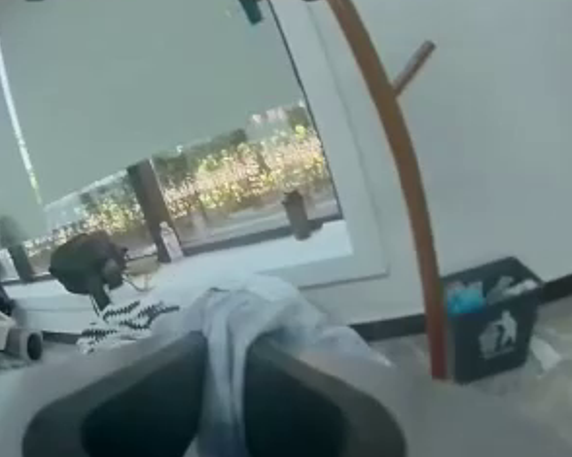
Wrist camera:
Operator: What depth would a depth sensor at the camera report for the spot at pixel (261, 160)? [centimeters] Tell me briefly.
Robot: 125.8 centimeters from the camera.
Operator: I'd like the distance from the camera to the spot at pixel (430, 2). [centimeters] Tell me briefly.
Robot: It's 68.0 centimeters away.
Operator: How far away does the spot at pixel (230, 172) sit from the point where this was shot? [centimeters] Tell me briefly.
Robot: 130.5 centimeters.
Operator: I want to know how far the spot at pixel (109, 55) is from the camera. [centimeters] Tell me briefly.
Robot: About 105.1 centimeters.
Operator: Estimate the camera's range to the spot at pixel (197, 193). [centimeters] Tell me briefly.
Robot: Somewhere near 136.8 centimeters.
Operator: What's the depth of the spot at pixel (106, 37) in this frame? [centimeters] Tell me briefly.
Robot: Estimated at 102.6 centimeters.
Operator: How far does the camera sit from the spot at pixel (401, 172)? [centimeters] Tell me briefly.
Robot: I'd say 43.5 centimeters.
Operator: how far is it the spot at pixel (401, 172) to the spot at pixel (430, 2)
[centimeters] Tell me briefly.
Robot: About 64.4 centimeters apart.
